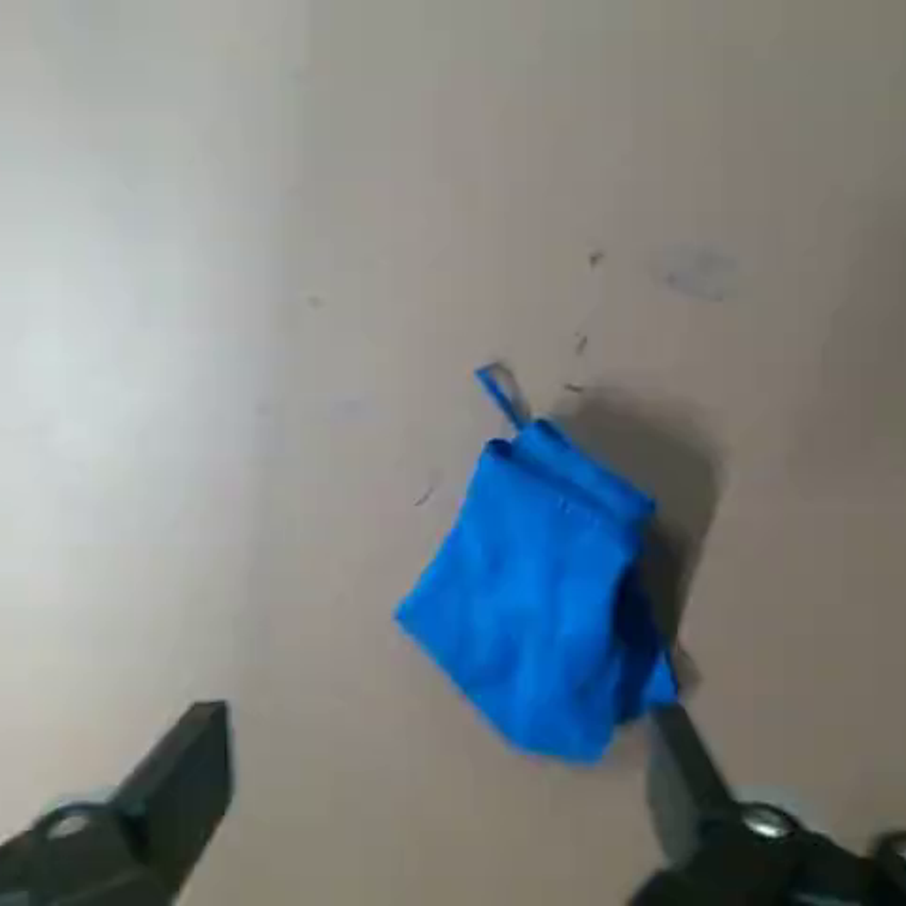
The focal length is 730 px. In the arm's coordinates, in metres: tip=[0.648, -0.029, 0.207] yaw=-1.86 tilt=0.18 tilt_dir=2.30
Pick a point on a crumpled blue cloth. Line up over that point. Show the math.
Crumpled blue cloth: pixel (542, 593)
Spot straight below the gripper: (502, 476)
Error right in the picture ≈ 0.018 m
Error up in the picture ≈ -0.056 m
Picture right, in the arm's axes = (cos(yaw), sin(yaw)) = (cos(-1.86), sin(-1.86)) = (-0.285, -0.958)
Picture up, in the arm's axes = (-sin(yaw), cos(yaw)) = (0.958, -0.285)
Move = error right * picture right + error up * picture up = 0.018 * (-0.285, -0.958) + (-0.056) * (0.958, -0.285) = (-0.059, -0.001) m
Goal = tip + move = (0.648, -0.029) + (-0.059, -0.001) = (0.589, -0.030) m
Distance to move = sqrt((-0.059)^2 + (-0.001)^2) = 0.059 m
Lined up to begin with (within 0.02 m)? 0.059 >= 0.02, so no
